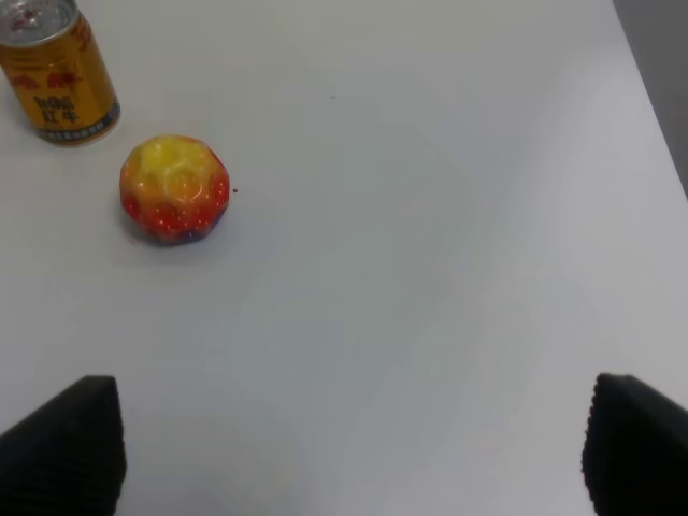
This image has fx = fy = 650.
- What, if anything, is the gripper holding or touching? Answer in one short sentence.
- The gripper isn't holding anything.
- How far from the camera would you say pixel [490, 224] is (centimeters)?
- About 39 cm from the camera.
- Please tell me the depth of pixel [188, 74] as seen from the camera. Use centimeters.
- I'd estimate 48 cm.
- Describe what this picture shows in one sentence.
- A gold drink can and a bumpy red-and-yellow ball sit near the upper left of a mostly empty pale surface, with two dark gripper fingers at the lower corners.
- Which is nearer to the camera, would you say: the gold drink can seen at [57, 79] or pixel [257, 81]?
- Closer: the gold drink can seen at [57, 79]
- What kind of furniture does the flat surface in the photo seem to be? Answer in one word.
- Table
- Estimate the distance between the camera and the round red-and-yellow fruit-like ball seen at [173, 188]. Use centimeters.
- Around 34 cm.
